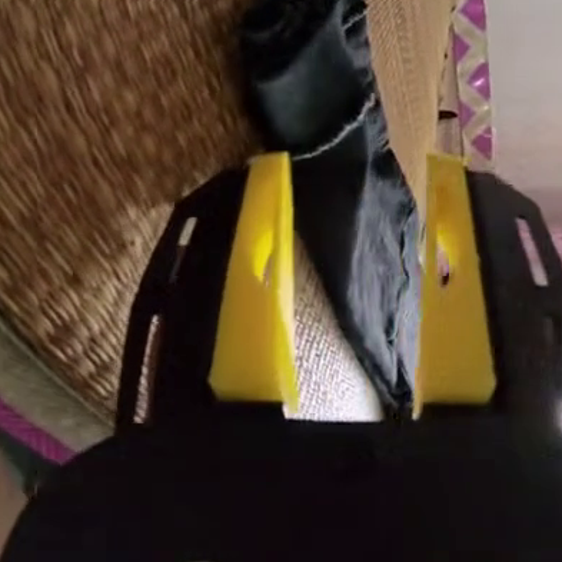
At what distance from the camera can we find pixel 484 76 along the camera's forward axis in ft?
6.784

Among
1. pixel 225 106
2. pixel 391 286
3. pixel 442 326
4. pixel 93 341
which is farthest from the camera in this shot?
pixel 391 286

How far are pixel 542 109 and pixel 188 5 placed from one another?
2.742 meters

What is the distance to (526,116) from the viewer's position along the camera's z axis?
214.9 centimetres

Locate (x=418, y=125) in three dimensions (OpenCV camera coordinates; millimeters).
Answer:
(241, -268, 644)

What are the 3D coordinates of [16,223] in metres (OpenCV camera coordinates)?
(-0.073, -0.010, 0.101)

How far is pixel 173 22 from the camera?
5.55 inches

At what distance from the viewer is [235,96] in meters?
0.187

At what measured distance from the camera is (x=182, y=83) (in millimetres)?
154

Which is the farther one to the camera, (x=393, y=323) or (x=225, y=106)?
(x=393, y=323)

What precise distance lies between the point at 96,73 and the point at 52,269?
6.3 centimetres

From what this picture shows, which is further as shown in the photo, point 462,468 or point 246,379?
point 246,379

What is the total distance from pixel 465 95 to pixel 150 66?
2640mm

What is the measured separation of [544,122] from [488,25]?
782 millimetres

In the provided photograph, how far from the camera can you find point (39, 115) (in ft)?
0.328

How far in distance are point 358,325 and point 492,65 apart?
2443mm

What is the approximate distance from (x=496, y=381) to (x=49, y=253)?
11.7 centimetres

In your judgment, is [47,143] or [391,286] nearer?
[47,143]

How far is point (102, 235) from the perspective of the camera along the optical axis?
0.426ft

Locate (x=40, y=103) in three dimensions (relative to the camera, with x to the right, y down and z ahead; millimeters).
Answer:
(-72, -44, 99)

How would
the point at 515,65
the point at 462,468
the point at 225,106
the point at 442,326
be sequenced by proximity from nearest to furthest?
the point at 462,468
the point at 442,326
the point at 225,106
the point at 515,65

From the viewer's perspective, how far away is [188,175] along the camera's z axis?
166mm

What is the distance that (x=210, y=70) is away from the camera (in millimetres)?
168
